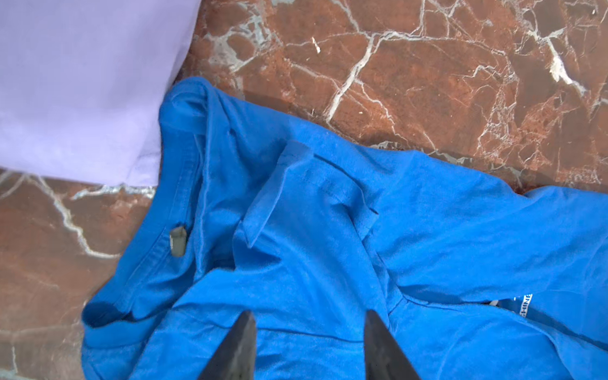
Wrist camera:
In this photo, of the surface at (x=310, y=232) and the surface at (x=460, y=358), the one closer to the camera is the surface at (x=310, y=232).
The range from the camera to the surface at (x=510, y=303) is 324 mm.
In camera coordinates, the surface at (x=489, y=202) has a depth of 269 mm.
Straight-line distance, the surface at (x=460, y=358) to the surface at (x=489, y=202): 157 mm.
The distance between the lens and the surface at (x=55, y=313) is 197 mm.
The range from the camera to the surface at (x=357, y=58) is 227 mm.
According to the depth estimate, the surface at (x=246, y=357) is 85 mm from the camera.
